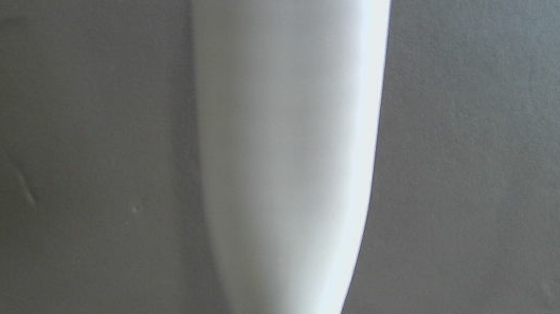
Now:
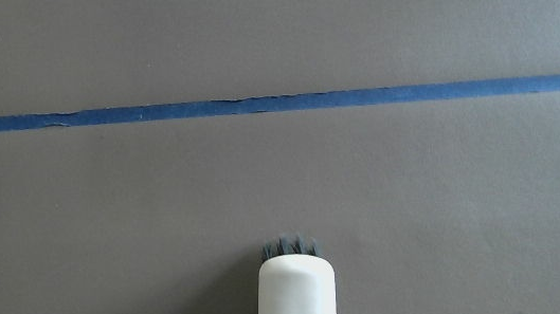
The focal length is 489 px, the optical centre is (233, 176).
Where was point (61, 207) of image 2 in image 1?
out of view
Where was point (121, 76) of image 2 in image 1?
out of view
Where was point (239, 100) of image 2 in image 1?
out of view
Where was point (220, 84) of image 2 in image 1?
out of view
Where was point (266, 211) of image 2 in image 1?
out of view
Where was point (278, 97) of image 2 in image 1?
out of view
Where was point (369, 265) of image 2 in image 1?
out of view
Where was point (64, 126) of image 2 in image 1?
out of view
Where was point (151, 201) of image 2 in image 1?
out of view
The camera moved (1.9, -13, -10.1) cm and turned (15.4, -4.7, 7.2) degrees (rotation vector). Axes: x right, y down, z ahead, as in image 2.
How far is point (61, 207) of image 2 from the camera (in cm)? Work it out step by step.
In image 1: out of view, so can't triangulate
Estimated depth ~ 31.7 cm
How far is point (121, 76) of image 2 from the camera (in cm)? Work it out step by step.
In image 1: out of view, so can't triangulate
Estimated depth ~ 31.8 cm
